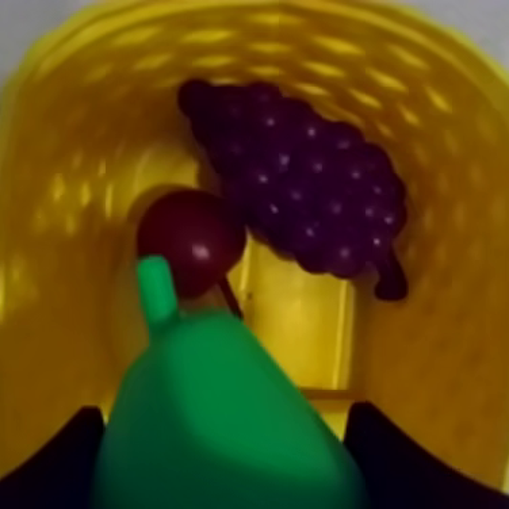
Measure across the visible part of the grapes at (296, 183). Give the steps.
Actual size ~ 6.3 cm
Edges: (265, 243), (329, 120)
Size in the image = sqrt((329 - 265)**2 + (243 - 120)**2) = 139 px
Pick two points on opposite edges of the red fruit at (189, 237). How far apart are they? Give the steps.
Actual size ~ 4.5 cm
Edges: (155, 202), (225, 274)
Size in the image = sqrt((225 - 155)**2 + (274 - 202)**2) = 100 px
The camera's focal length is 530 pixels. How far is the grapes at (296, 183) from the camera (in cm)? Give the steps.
Depth = focal length * actual size / size in the image = 530 * 6.3 / 139 = 24.0 cm
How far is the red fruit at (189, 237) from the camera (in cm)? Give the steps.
Depth = focal length * actual size / size in the image = 530 * 4.5 / 100 = 23.9 cm
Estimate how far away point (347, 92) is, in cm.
21.2
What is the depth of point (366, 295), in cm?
25.8
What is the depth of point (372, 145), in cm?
22.9
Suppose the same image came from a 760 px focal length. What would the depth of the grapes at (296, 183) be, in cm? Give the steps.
Depth = focal length * actual size / size in the image = 760 * 6.3 / 139 = 34.4 cm
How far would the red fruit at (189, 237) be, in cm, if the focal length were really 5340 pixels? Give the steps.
Depth = focal length * actual size / size in the image = 5340 * 4.5 / 100 = 240.3 cm
